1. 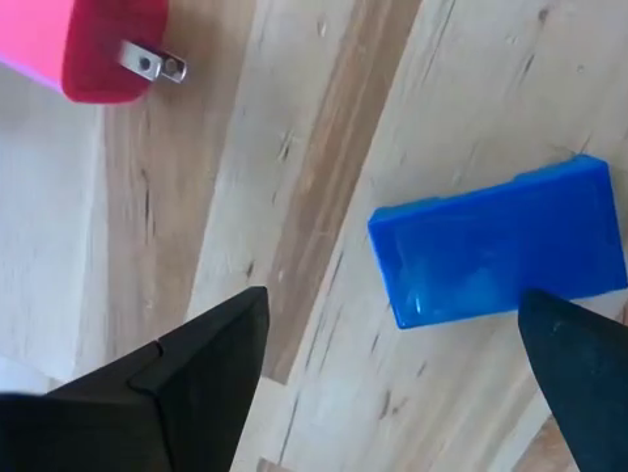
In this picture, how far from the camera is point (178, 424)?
It's roughly 67 mm from the lens.
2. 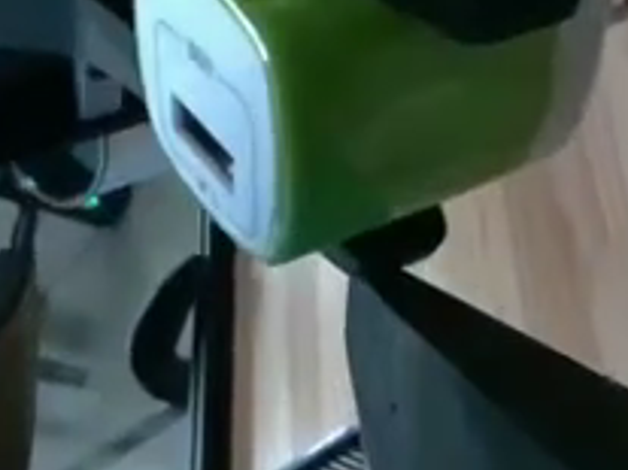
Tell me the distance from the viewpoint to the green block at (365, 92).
The green block at (365, 92) sits about 83 mm away.
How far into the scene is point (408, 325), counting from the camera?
Maybe 89 mm.
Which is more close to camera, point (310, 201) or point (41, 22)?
Closer: point (310, 201)
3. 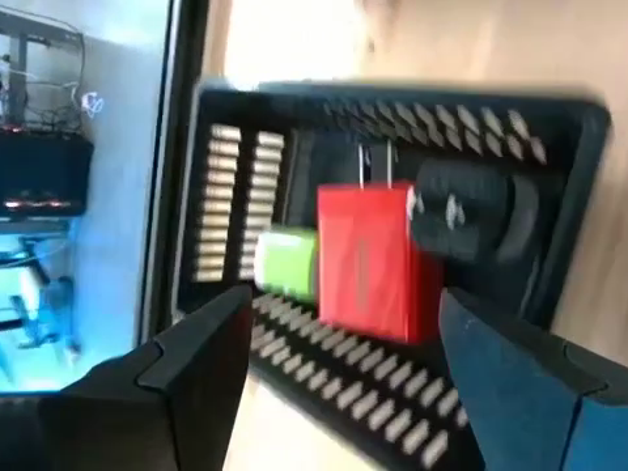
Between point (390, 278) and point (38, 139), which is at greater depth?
Looks like point (38, 139).
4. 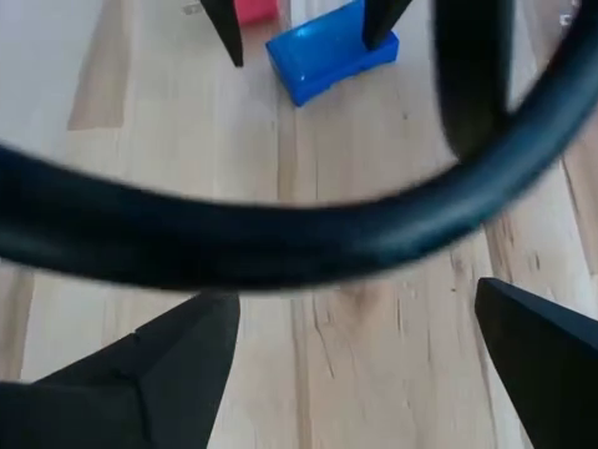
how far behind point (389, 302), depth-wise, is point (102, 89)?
50 mm.
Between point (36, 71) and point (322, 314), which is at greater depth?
Point (36, 71) is further.
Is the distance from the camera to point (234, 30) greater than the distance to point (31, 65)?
No
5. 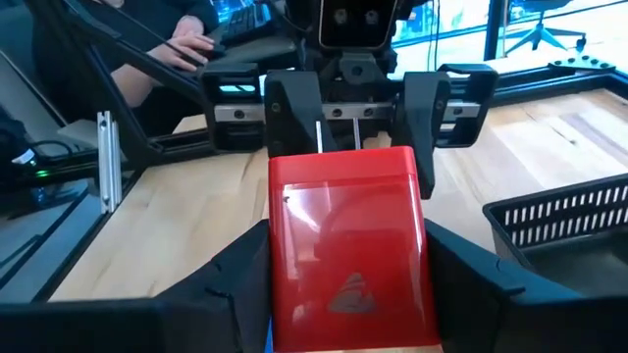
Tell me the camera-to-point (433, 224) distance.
Looks like 99 mm.
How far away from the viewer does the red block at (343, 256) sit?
Maybe 87 mm.
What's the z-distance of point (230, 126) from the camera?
About 207 mm.
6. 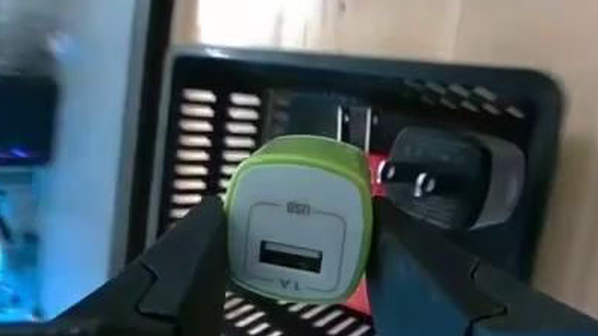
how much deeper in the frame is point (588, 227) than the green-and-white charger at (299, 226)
By about 59 mm.
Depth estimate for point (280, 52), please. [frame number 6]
Depth: 159 mm.
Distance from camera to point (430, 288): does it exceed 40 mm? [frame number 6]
Yes
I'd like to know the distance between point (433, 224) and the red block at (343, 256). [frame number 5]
Around 32 mm.
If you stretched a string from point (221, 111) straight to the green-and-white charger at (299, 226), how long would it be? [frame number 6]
Straight line: 138 mm.
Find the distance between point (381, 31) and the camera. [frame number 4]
The depth is 197 mm.
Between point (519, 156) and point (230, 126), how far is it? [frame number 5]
Approximately 345 mm.
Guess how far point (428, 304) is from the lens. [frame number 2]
The depth is 93 mm.
